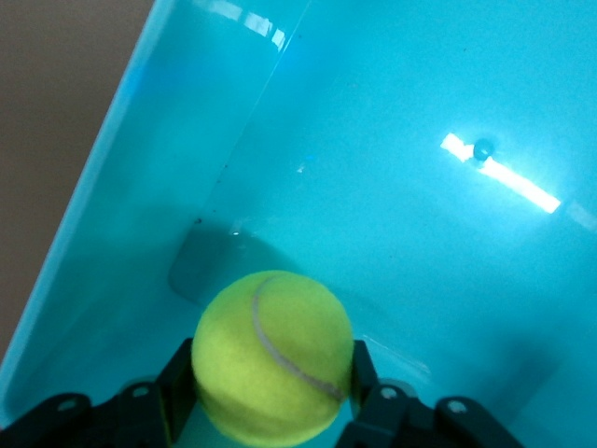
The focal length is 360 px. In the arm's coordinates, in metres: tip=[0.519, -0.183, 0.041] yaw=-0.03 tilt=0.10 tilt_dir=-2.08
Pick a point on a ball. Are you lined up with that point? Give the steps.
Ball: at (273, 367)
Going straight down, the gripper lands at: (277, 356)
Offset right in the picture: about 0.004 m
Offset up in the picture: about 0.025 m, ignoring height (the point only appears below the landing spot because of the viewpoint)
Picture right, in the arm's axes = (cos(yaw), sin(yaw)) = (cos(-0.03), sin(-0.03)) = (1.000, -0.030)
Picture up, in the arm's axes = (-sin(yaw), cos(yaw)) = (0.030, 1.000)
Move = offset right * picture right + offset up * picture up = 0.004 * (1.000, -0.030) + 0.025 * (0.030, 1.000) = (0.005, 0.025) m
Target = tip + move = (0.519, -0.183) + (0.005, 0.025) = (0.524, -0.158) m
Length of the move = sqrt(0.005^2 + 0.025^2) = 0.025 m
Lined up (within 0.02 m)? 0.025 >= 0.02, so no
